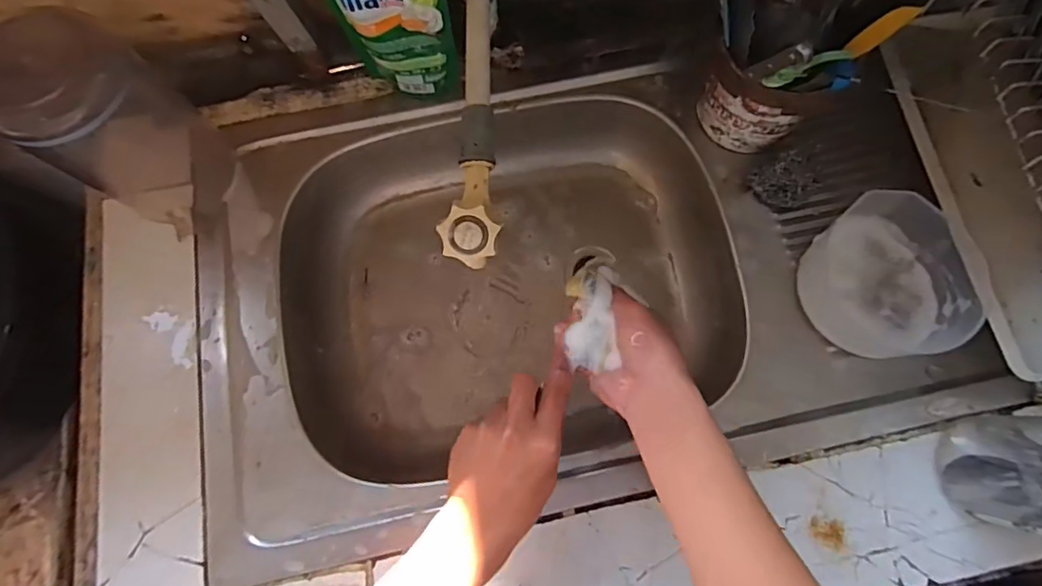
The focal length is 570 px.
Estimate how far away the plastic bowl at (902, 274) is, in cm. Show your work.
Edges: (796, 291), (976, 291)
Real size ≈ 17.1 cm
Size in pixels = 976 - 796 = 180 px
Distance from the camera = focal length * real size / size in pixels = 570 * 17.1 / 180 = 54.1 cm
